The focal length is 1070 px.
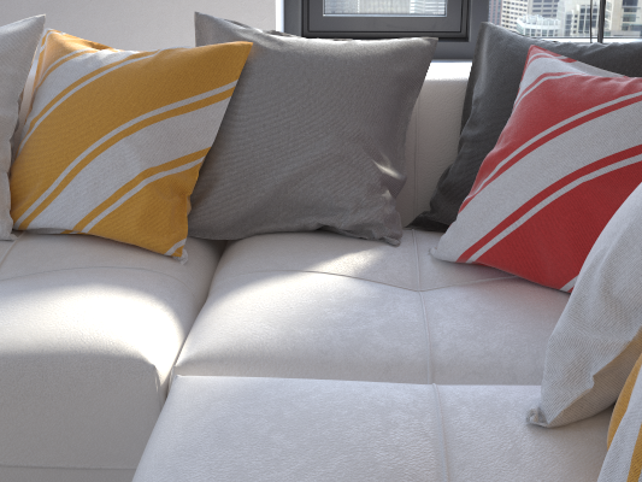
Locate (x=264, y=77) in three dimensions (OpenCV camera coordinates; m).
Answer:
(-0.12, -0.34, 2.26)

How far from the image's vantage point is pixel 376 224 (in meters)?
2.22

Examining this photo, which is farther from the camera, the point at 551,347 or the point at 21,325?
the point at 21,325

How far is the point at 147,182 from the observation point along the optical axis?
2.14 m

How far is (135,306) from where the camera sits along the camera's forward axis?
1.85 metres

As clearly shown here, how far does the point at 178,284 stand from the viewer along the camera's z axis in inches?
79.9

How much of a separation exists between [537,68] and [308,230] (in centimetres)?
57

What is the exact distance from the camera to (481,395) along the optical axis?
4.96 ft

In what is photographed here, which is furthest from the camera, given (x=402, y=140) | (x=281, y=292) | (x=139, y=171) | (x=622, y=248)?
(x=402, y=140)

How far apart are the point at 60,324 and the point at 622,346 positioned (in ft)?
2.98

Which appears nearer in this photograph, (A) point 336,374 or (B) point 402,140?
(A) point 336,374

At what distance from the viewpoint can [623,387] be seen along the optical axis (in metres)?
1.28

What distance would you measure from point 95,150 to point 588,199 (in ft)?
3.20

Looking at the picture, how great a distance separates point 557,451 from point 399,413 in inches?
8.6

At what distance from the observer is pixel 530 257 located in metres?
1.94

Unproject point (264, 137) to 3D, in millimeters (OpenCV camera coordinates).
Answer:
(-118, -213, 2225)

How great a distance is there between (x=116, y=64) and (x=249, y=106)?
30cm

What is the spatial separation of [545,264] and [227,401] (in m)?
0.71

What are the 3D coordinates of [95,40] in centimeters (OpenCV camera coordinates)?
(-70, -62, 335)

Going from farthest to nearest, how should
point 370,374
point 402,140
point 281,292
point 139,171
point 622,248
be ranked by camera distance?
point 402,140, point 139,171, point 281,292, point 370,374, point 622,248

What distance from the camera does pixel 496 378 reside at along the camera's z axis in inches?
65.3

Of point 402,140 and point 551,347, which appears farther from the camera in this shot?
point 402,140

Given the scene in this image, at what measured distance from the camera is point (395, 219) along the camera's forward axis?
2256 millimetres
